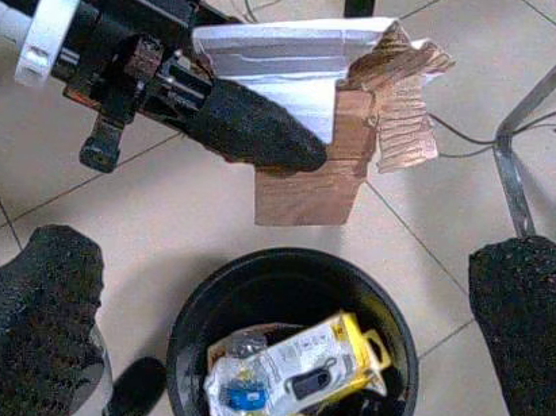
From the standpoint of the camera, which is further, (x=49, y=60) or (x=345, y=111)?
(x=345, y=111)

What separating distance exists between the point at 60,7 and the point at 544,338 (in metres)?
0.163

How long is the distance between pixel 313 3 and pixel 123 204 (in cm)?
55.8

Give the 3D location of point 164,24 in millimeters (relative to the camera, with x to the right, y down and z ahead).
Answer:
(-40, -63, 188)

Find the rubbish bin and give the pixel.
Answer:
[286, 299]

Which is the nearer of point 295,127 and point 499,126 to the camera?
point 295,127

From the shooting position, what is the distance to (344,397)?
0.649m

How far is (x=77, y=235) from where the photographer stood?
0.324 ft

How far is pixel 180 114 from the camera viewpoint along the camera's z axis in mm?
216

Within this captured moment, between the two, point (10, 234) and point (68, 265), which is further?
point (10, 234)

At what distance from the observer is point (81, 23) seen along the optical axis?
0.588 feet

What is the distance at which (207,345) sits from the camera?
0.656 metres

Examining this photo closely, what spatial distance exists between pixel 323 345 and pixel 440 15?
0.747 metres

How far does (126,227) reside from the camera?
882 millimetres

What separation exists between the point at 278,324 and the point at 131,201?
1.182 feet

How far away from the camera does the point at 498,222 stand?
894mm

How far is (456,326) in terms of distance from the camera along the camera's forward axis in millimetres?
813

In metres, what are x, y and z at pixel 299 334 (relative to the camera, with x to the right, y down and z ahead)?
(0.024, 0.150, 0.651)
